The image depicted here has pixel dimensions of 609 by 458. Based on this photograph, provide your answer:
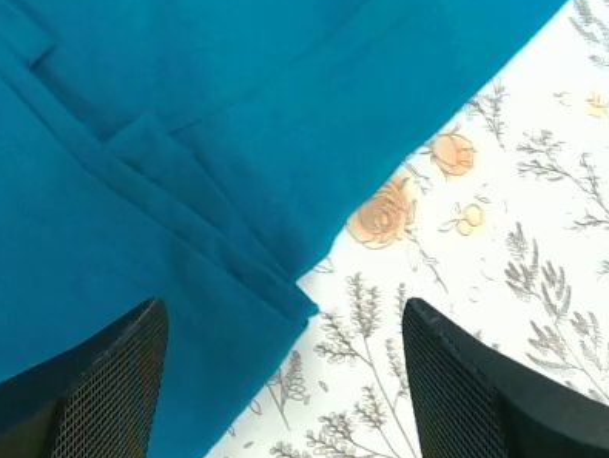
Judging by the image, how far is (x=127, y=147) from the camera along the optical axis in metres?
0.193

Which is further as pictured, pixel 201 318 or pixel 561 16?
pixel 561 16

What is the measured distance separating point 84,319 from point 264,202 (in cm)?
7.2

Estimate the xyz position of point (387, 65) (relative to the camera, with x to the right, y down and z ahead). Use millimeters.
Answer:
(29, -58, 215)

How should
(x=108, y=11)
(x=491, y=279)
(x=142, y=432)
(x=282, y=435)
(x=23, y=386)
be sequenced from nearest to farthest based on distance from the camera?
(x=23, y=386) < (x=142, y=432) < (x=108, y=11) < (x=282, y=435) < (x=491, y=279)

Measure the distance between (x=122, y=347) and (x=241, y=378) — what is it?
0.110 metres

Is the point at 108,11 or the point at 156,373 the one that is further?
the point at 108,11

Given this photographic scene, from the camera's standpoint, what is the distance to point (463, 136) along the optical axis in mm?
241

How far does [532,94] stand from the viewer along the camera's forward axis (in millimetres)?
249

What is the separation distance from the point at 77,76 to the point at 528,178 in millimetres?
177

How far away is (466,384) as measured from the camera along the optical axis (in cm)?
9.7

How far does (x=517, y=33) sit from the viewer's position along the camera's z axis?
232 mm

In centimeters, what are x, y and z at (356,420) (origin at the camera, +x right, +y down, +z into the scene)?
(2.0, 7.5, 23.7)

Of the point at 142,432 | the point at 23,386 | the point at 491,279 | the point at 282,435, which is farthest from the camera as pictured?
the point at 491,279

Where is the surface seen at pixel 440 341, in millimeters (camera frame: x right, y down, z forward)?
(26, 21, 115)

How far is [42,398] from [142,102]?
129mm

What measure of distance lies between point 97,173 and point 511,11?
162mm

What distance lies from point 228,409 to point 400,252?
8.8 cm

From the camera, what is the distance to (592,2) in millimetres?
254

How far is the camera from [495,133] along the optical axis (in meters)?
0.246

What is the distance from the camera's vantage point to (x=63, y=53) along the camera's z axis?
18.8cm

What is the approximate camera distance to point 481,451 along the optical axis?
90mm

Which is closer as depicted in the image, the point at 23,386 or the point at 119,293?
the point at 23,386
